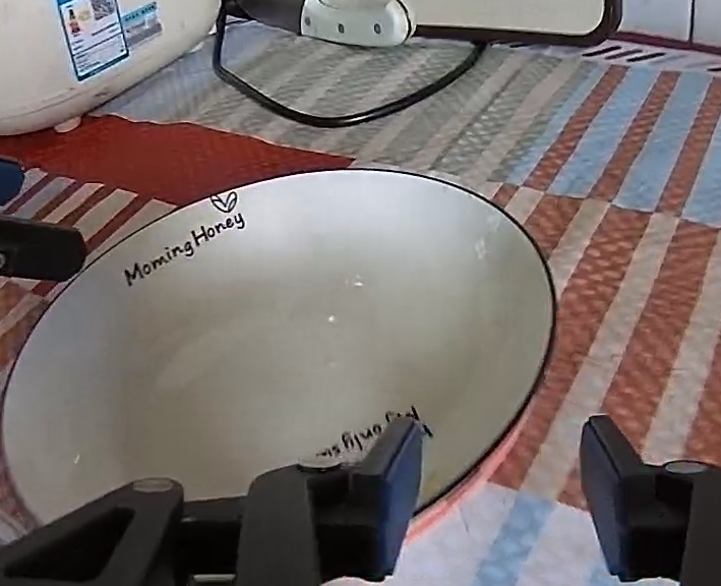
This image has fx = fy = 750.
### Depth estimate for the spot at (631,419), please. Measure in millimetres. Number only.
253

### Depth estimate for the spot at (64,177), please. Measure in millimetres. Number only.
475

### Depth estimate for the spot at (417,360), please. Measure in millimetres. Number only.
280

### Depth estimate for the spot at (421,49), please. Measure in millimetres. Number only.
516

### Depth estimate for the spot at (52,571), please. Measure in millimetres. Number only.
79

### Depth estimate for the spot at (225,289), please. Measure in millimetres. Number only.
332

